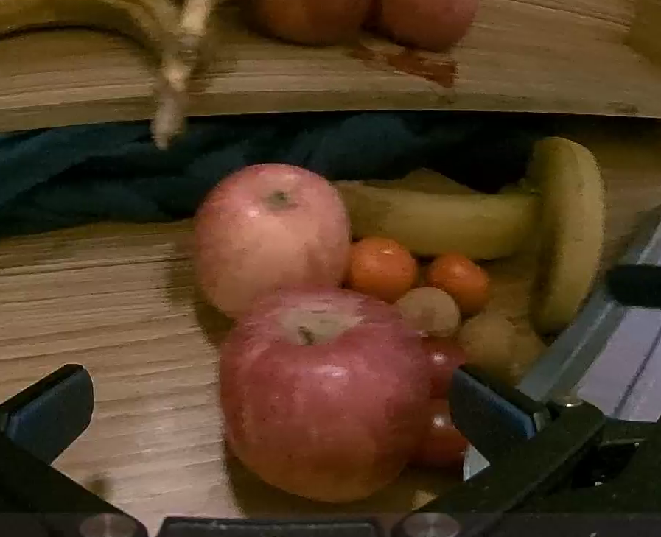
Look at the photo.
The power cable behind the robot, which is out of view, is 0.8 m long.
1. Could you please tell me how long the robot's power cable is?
0.8 m
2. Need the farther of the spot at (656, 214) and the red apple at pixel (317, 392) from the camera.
spot at (656, 214)
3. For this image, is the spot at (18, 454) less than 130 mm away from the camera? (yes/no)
Yes
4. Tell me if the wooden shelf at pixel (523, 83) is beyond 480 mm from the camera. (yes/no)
No
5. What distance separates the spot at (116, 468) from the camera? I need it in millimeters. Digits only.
165
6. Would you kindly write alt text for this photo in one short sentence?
Gripper fingers frame a group of assorted fruit with a dark cloth behind it.
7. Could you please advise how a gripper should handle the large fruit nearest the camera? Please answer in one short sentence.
Grip it gently around its sides with light, even pressure to avoid bruising it.
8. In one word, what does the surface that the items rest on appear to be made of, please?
Wood
